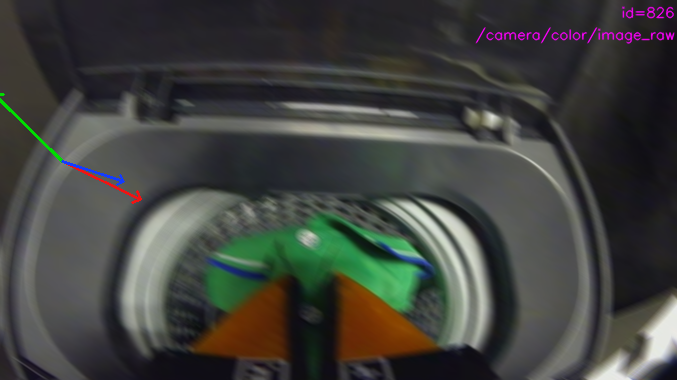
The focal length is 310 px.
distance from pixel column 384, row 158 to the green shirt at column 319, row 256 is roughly 9 centimetres
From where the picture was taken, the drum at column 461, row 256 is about 23 centimetres away.
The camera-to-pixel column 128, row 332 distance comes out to 16 centimetres.
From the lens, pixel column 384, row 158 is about 20 centimetres away.
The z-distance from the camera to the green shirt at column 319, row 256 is 15 centimetres.
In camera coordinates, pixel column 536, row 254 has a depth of 19 centimetres.
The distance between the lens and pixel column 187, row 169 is 19 centimetres.
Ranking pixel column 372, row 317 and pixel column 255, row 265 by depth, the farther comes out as pixel column 255, row 265.
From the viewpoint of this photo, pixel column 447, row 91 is 19 centimetres away.
